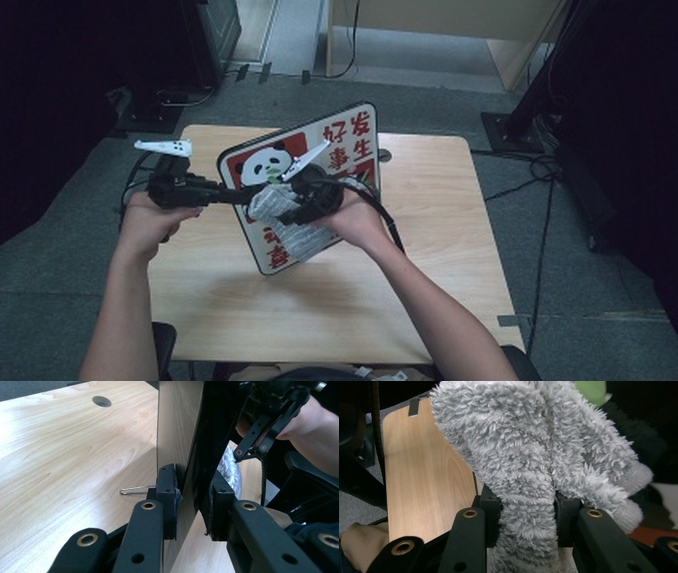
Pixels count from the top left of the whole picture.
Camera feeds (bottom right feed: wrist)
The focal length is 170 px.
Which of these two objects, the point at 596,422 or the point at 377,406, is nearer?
the point at 596,422

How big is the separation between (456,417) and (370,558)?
300 mm

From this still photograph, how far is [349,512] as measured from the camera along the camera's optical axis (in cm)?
104.6

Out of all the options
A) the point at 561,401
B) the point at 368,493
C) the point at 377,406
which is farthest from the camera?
the point at 368,493

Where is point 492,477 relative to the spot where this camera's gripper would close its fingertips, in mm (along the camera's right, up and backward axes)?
(-16, 6, 31)

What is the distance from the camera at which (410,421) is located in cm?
36.4

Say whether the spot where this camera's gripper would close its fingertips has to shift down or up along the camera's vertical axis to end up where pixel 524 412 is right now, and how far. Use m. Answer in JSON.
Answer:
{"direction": "up", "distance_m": 0.034}

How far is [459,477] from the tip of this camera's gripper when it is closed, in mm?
208

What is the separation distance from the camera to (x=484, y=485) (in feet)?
0.286

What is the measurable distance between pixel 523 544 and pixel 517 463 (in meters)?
0.037

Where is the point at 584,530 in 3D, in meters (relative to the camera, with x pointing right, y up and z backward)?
(0.029, -0.020, -0.065)

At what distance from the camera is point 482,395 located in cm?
7.3

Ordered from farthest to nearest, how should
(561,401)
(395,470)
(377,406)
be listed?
1. (395,470)
2. (377,406)
3. (561,401)

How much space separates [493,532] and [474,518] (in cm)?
1.7

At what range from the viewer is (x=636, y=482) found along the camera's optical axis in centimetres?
8.2

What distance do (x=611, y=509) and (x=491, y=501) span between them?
2.15 inches

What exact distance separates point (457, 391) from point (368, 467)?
1367mm

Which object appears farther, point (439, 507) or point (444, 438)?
point (444, 438)

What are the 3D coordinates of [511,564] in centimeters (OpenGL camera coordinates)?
(0.2, -4.1, -8.1)

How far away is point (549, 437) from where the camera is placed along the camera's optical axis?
80 mm

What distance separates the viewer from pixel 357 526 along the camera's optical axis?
28.5 centimetres

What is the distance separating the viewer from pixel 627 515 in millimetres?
80

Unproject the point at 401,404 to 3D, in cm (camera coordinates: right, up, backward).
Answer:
(-70.9, 48.3, -115.1)

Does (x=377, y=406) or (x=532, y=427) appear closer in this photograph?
(x=532, y=427)

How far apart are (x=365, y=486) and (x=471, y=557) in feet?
1.379

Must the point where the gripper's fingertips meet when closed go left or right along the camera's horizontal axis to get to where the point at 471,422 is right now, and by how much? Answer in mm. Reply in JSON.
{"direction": "left", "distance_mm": 25}

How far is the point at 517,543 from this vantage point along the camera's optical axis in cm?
7.8
